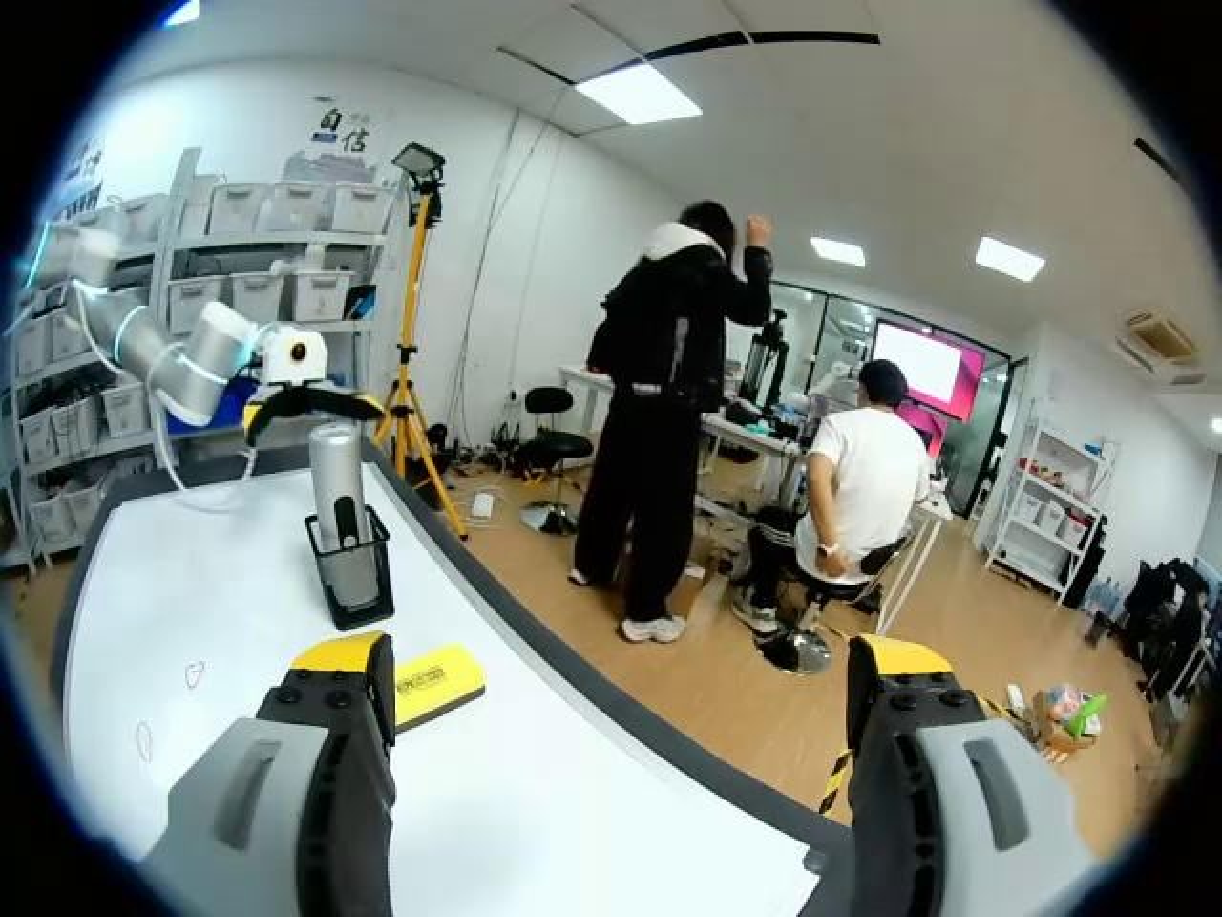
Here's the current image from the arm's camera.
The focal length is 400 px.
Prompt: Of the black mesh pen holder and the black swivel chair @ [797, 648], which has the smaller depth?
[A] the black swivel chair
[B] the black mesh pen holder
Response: [B]

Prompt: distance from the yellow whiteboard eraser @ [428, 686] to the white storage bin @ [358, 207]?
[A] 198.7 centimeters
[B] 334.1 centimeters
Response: [A]

